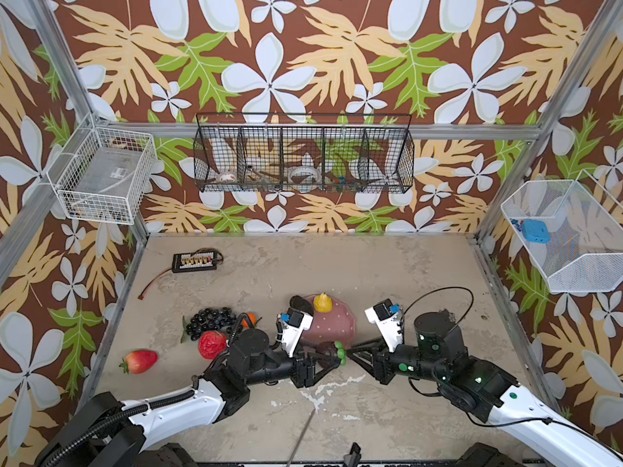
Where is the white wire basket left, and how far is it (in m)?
(102, 174), 0.863 m
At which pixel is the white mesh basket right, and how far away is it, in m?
(576, 236), 0.841 m
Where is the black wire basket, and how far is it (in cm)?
(241, 153), 98.4 cm
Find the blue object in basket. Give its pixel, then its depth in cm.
(535, 231), 87.5 cm
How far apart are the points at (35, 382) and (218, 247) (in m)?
0.62
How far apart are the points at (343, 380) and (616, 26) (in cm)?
98.8
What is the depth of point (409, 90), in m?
0.88
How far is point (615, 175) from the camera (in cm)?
73.6
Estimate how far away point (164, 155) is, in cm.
102.0
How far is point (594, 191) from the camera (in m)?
0.79
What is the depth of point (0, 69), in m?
0.66
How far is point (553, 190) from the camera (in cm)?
92.8
